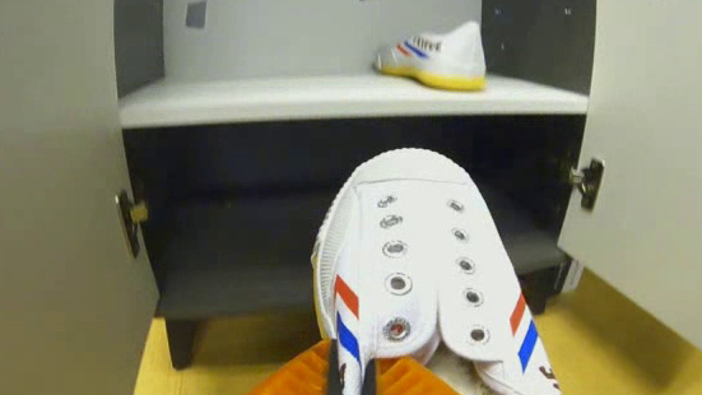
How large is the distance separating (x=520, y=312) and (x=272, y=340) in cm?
35.8

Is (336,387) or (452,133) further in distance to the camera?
(452,133)

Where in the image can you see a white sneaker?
[428,274]

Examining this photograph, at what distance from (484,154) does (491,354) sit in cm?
51.0

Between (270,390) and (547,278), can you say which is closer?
(270,390)

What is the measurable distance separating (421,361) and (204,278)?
11.11 inches

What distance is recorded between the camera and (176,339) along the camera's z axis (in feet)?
1.257

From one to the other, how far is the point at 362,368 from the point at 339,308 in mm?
27

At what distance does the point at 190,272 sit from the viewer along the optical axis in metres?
0.364

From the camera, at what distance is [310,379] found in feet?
0.362

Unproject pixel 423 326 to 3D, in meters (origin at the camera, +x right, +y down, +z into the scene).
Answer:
(0.024, 0.049, 0.128)

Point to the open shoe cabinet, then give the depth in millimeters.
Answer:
[351, 18], 501 millimeters

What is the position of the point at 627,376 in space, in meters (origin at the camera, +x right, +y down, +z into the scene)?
(0.303, 0.237, 0.334)

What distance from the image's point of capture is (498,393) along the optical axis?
11.2 centimetres

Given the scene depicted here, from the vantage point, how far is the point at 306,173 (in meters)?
0.575

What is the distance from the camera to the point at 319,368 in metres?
0.116

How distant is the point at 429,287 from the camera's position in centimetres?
13.9

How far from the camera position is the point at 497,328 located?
126 mm

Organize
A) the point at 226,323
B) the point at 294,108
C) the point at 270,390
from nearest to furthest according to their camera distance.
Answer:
the point at 270,390 < the point at 294,108 < the point at 226,323
